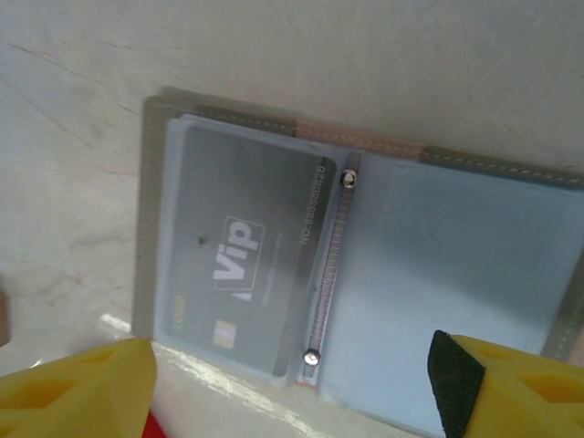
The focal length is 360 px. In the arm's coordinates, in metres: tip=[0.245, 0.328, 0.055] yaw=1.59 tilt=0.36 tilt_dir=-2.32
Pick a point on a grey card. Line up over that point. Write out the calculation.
Grey card: at (246, 246)
Spot straight below the gripper: (320, 295)
Offset right in the image ≈ -0.027 m
Offset up in the image ≈ 0.018 m
Image right, in the arm's axes = (cos(yaw), sin(yaw)) = (cos(1.59), sin(1.59)) = (-0.019, 1.000)
Image up, in the arm's axes = (-sin(yaw), cos(yaw)) = (-1.000, -0.019)
Move = offset right * image right + offset up * image up = -0.027 * (-0.019, 1.000) + 0.018 * (-1.000, -0.019) = (-0.017, -0.027) m
Goal = tip + move = (0.245, 0.328) + (-0.017, -0.027) = (0.228, 0.301) m
Length of the move = sqrt((-0.017)^2 + (-0.027)^2) = 0.032 m
Lined up before the move (within 0.02 m)? 0.032 >= 0.02, so no
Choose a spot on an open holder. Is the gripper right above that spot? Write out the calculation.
Open holder: at (456, 255)
Spot straight below the gripper: (320, 295)
Offset right in the image ≈ 0.044 m
Offset up in the image ≈ 0.016 m
Image right, in the arm's axes = (cos(yaw), sin(yaw)) = (cos(1.59), sin(1.59)) = (-0.019, 1.000)
Image up, in the arm's axes = (-sin(yaw), cos(yaw)) = (-1.000, -0.019)
Move = offset right * image right + offset up * image up = 0.044 * (-0.019, 1.000) + 0.016 * (-1.000, -0.019) = (-0.017, 0.044) m
Goal = tip + move = (0.245, 0.328) + (-0.017, 0.044) = (0.228, 0.372) m
Length of the move = sqrt((-0.017)^2 + 0.044^2) = 0.047 m
Lined up (within 0.02 m)? 0.047 >= 0.02, so no
